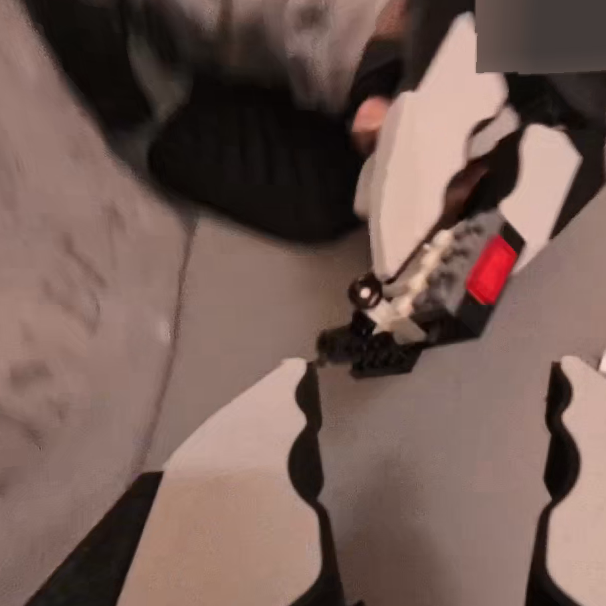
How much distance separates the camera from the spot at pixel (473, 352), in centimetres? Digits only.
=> 27.0
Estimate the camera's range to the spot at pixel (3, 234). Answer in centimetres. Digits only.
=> 26.2
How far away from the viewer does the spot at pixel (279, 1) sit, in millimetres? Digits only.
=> 335
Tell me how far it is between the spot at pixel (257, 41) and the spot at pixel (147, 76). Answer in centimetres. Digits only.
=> 10.0
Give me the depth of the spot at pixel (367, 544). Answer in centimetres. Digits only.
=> 23.5
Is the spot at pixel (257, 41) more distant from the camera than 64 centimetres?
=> No.
